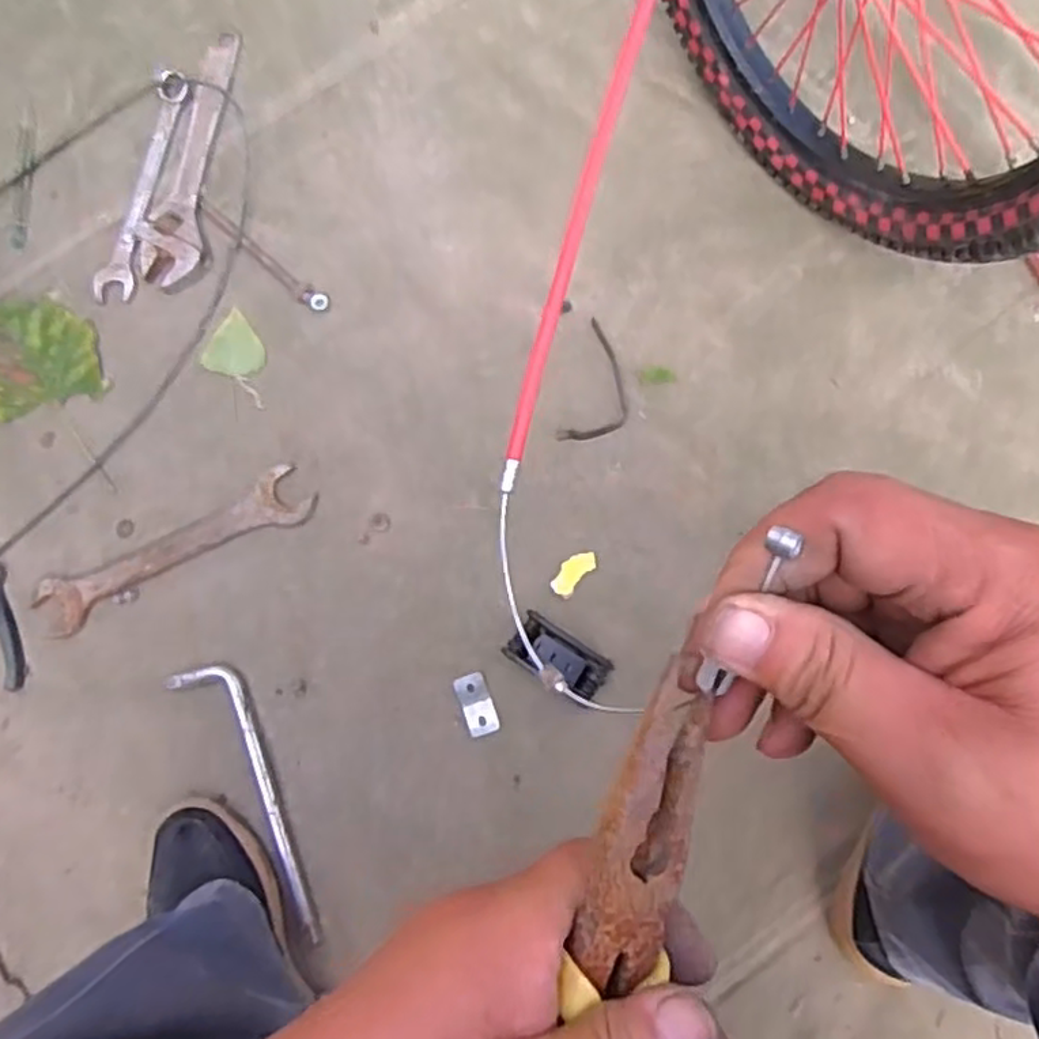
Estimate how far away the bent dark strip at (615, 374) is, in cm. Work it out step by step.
Opposite edges: (595, 317), (558, 440)
Real size across the line of sight ≈ 11.7 cm
Size in the image = sqrt((595 - 558)^2 + (440 - 317)^2) = 128 px
Focal length ≈ 840 px
Distance = focal length * real size / size in the image = 840 * 11.7 / 128 = 76.8 cm
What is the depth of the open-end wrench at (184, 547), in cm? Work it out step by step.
Opposite edges: (50, 623), (315, 494)
Real size across the line of sight ≈ 27.1 cm
Size in the image = sqrt((315 - 50)^2 + (623 - 494)^2) = 295 px
Distance = focal length * real size / size in the image = 840 * 27.1 / 295 = 77.2 cm
